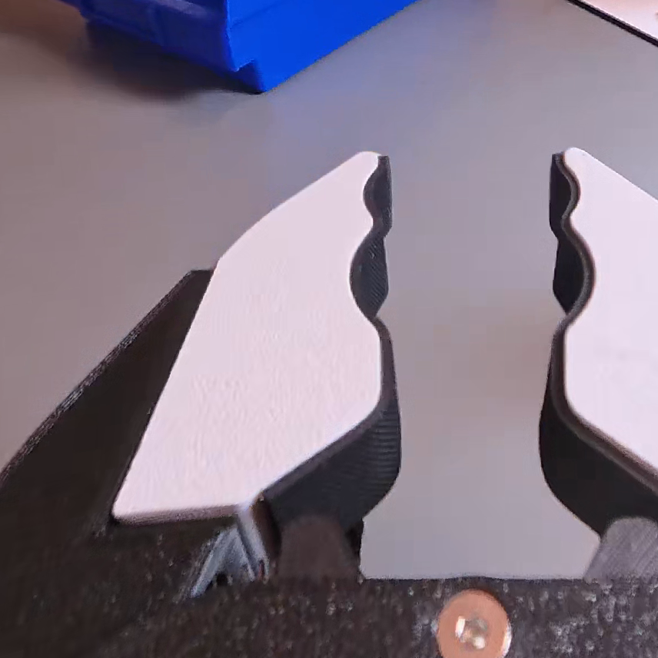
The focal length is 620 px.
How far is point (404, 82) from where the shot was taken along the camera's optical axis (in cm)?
35.6

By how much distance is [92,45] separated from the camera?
43.1 cm

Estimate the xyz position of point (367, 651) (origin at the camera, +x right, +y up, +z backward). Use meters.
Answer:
(0.004, -0.024, -0.055)

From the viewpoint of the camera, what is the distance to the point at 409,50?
380 mm

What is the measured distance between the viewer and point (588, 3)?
38.0 centimetres

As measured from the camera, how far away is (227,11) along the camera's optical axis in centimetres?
30.7

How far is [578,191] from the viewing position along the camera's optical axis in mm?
102

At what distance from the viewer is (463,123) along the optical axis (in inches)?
12.75

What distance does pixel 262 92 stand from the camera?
14.37 inches

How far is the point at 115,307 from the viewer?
11.17 inches
